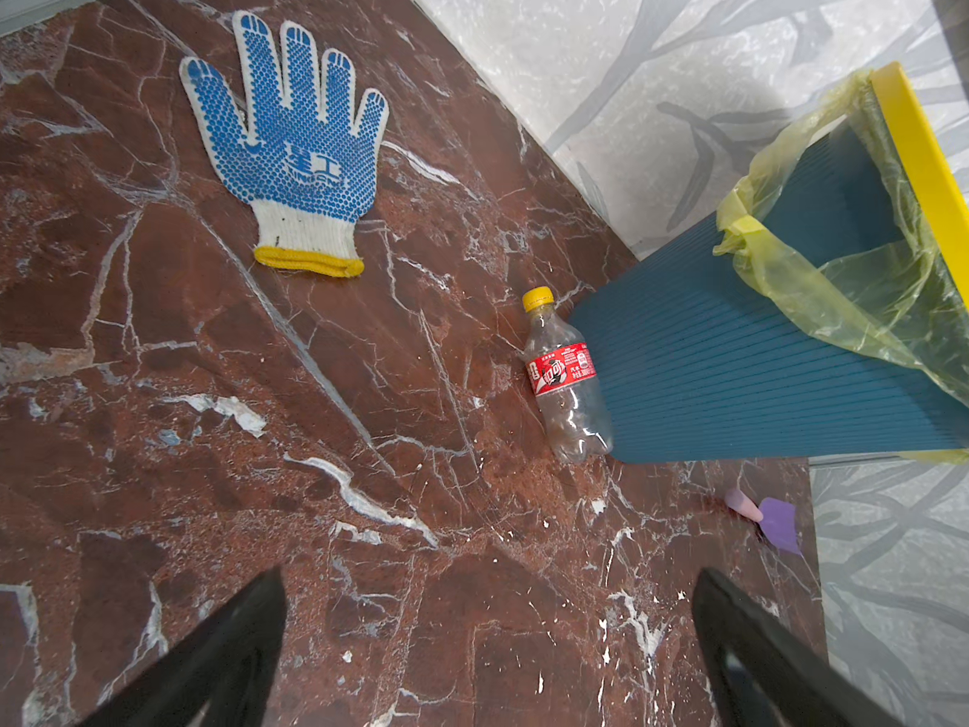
(1) Looking at the image, how far left or right of the fingertips is the blue-dotted glove? (Unit: cm) A rough figure will do. Write numbers in words.
Solution: Left by fourteen centimetres.
(2) Q: Based on the wrist camera image, which vertical direction must the end effector shift to point directly at the blue-dotted glove?
Solution: Up.
(3) Forward gap along the approach axis between gripper tips and the blue-dotted glove? (Unit: cm) A rough figure will do. Write numbers in words.
Solution: Twenty-nine centimetres.
